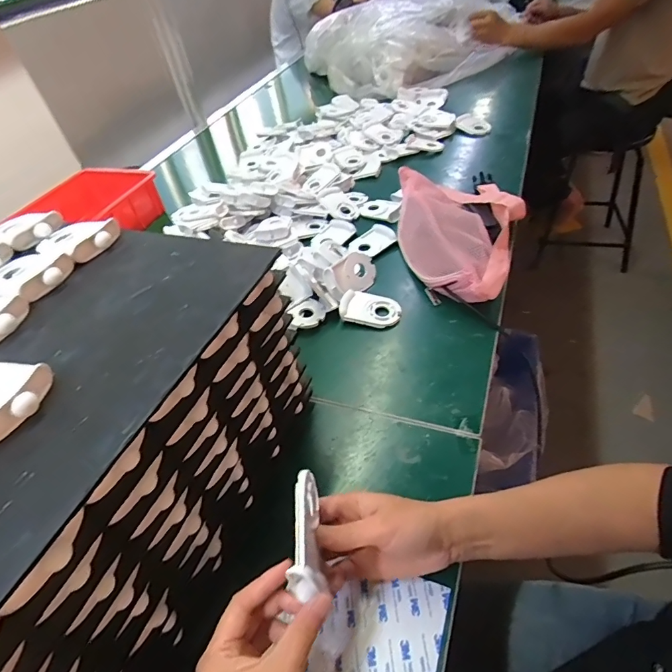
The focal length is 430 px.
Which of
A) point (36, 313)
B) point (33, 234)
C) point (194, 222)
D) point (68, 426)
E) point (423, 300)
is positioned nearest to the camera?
point (68, 426)

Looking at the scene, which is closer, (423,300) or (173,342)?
(173,342)

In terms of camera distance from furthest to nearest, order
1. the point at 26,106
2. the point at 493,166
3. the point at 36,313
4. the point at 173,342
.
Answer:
the point at 26,106
the point at 493,166
the point at 36,313
the point at 173,342

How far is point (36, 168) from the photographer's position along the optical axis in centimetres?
126.9

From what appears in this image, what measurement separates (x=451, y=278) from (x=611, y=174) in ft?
4.03

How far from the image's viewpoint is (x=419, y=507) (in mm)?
365

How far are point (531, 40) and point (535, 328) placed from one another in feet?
3.25

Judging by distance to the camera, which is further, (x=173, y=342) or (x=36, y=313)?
(x=36, y=313)

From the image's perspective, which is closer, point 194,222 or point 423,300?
point 423,300

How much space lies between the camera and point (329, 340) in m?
0.62

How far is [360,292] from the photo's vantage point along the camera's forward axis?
0.65 metres

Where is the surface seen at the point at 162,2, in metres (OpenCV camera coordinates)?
(-0.434, -0.832, 1.076)

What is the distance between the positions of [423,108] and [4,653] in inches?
48.86

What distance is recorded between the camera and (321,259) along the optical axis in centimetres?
66.1

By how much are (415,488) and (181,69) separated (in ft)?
4.21

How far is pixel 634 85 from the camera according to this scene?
1.08m

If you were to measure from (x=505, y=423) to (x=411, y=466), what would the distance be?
68.9cm

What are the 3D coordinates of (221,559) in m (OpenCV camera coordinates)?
(-0.107, 0.207, 0.401)

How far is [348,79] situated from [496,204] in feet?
2.73

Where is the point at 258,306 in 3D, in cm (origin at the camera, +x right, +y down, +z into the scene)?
(-6.7, -2.6, 37.4)

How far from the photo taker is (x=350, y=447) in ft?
1.57

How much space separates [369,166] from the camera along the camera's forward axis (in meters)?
0.99

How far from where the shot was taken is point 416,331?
590mm
